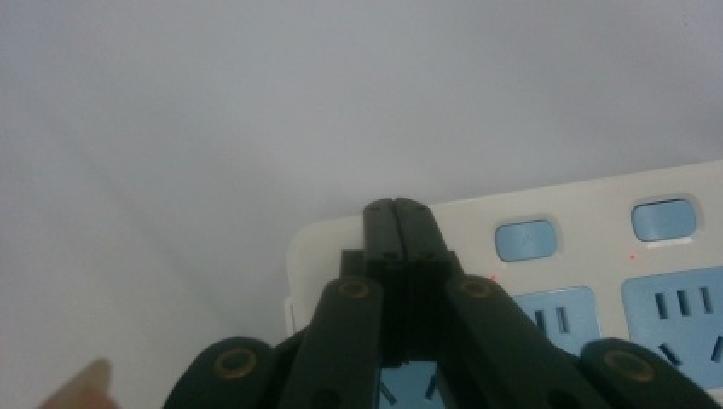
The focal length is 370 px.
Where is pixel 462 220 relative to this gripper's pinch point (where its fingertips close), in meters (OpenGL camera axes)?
(0.023, 0.001, -0.003)

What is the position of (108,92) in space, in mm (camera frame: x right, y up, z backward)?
(-106, 47, -155)

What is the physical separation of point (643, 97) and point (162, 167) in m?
0.194

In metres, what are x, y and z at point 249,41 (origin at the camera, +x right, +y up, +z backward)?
(-0.046, 0.067, -0.153)

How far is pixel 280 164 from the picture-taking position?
14.9 centimetres

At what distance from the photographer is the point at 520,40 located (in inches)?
5.82

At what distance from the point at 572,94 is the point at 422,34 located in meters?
0.064

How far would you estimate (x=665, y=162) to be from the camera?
0.142m

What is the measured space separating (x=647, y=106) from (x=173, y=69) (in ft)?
0.629

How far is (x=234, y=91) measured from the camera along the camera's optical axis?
0.499 feet

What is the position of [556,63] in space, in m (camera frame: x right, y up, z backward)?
(0.078, 0.056, -0.147)

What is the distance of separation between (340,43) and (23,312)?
0.170m

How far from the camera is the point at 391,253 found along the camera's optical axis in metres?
0.083

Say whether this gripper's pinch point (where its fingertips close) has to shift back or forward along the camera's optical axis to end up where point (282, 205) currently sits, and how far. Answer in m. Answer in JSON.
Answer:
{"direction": "forward", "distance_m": 0.036}

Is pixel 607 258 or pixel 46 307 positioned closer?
pixel 607 258

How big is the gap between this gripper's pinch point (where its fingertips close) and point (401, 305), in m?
0.035

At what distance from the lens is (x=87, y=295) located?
0.492 feet

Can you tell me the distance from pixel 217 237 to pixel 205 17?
9.2cm

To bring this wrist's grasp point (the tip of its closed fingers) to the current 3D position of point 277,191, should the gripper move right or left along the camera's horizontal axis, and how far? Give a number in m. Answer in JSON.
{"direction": "left", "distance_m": 0.042}

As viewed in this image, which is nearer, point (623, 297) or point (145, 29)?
point (623, 297)

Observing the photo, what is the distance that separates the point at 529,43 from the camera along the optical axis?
0.484 ft

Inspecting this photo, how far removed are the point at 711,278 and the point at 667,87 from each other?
78 mm

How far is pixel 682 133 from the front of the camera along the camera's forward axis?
143 mm

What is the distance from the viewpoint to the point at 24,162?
0.507 ft
